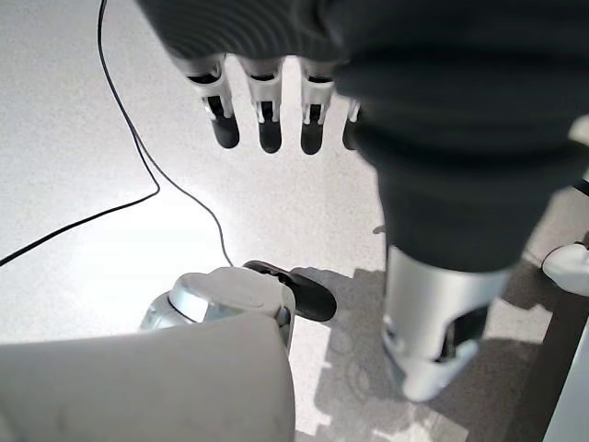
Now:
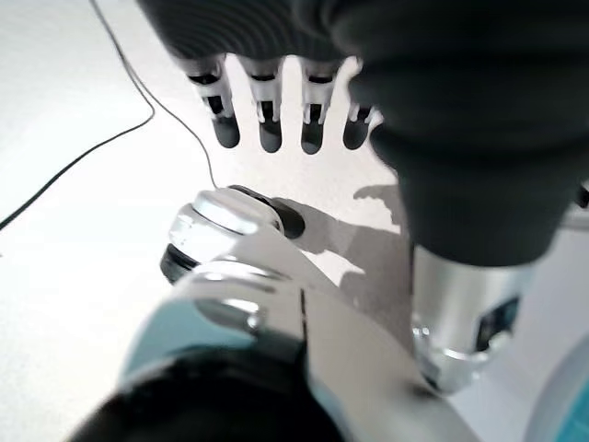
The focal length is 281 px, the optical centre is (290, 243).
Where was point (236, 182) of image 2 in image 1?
[254, 257]
